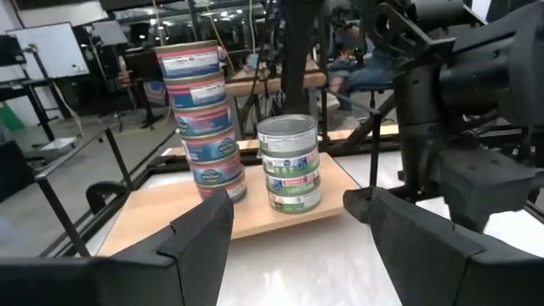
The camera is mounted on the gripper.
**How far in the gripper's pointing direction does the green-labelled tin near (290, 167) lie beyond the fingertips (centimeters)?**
In the pointing direction, the distance still to close between the jaws and the green-labelled tin near (290, 167) is 24.5 centimeters.

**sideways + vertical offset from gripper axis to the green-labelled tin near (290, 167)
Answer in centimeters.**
The alignment correction needed for the green-labelled tin near (290, 167) in the gripper frame is 1.0 centimeters right and 8.5 centimeters down.

